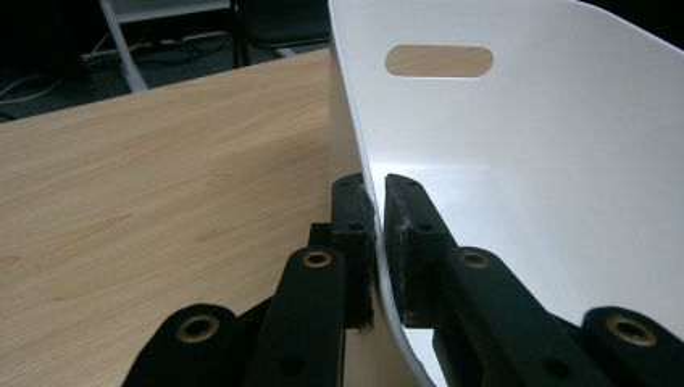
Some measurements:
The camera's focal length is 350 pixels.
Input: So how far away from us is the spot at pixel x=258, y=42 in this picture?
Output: 100.0 centimeters.
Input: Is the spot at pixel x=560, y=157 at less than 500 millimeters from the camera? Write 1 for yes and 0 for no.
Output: 1
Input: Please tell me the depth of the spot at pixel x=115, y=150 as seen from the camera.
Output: 33.0 centimeters.
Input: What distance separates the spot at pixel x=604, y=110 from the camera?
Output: 22.7 centimeters.
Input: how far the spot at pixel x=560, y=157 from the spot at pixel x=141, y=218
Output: 32.3 centimeters.
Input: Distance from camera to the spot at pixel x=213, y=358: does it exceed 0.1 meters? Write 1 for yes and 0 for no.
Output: 0
